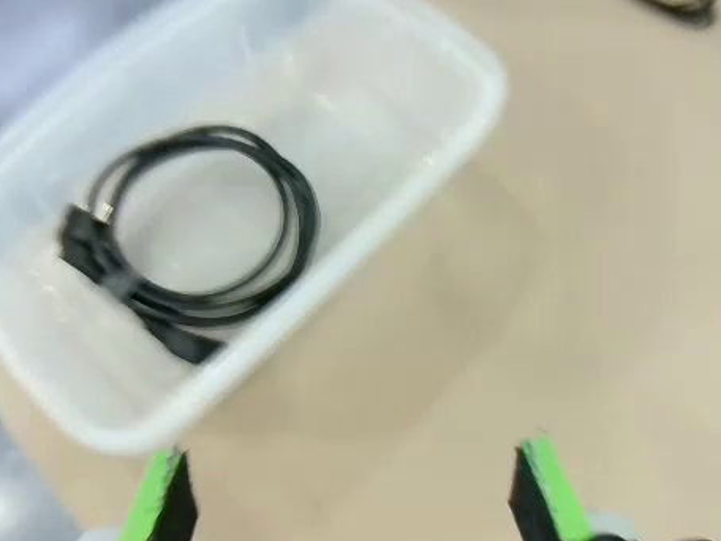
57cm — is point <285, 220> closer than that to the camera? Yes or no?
yes
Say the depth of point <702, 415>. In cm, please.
I'd estimate 39.0cm.
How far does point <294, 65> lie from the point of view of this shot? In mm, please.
The camera is 458mm from point <294, 65>.
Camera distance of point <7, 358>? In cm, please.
That's 24.9cm.
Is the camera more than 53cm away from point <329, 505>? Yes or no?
no
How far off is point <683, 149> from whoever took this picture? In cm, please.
The camera is 48.2cm from point <683, 149>.
